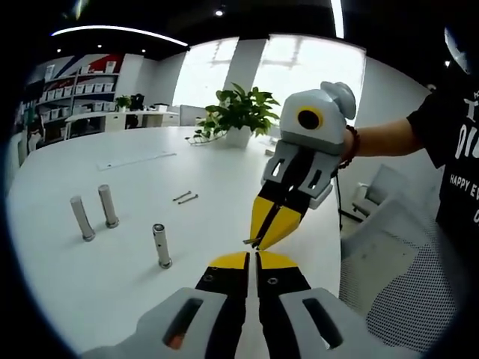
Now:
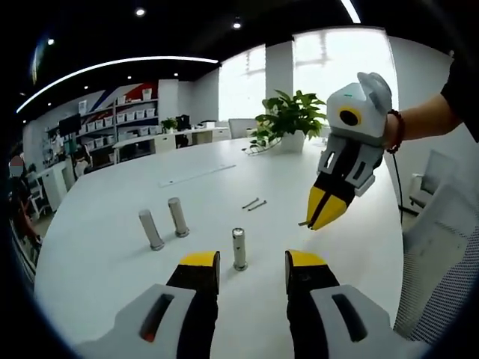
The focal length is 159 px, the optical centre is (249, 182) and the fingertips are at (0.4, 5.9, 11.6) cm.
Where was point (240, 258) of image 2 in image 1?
[163, 256]
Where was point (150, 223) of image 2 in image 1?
[80, 211]
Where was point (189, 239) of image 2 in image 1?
[118, 230]
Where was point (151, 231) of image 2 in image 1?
[82, 220]
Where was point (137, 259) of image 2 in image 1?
[68, 250]
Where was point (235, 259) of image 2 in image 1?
[159, 256]
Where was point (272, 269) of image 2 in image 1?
[200, 269]
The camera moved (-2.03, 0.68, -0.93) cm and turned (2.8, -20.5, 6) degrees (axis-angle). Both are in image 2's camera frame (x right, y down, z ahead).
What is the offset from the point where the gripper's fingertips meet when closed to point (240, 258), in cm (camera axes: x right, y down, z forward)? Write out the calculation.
In image 1: (163, 256)
Lens distortion: too large to triangulate
Depth ≈ 17.5 cm
Right of the camera ≈ -1.0 cm
Down from the camera ≈ 9.2 cm
From the fingertips = (right, down, depth) - fingertips = (-1.0, 9.2, 17.5) - (0.4, 5.9, 11.6) = (-1.4, 3.3, 5.9) cm
Is that point where the fingertips would close? no
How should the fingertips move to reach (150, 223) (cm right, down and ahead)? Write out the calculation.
In image 1: (80, 211)
Lens distortion: too large to triangulate
Depth ≈ 18.7 cm
Right of the camera ≈ -14.0 cm
Down from the camera ≈ 5.8 cm
From the fingertips = (right, down, depth) - fingertips = (-14.0, 5.8, 18.7) - (0.4, 5.9, 11.6) = (-14.4, -0.1, 7.1) cm
Is that point where the fingertips would close? no
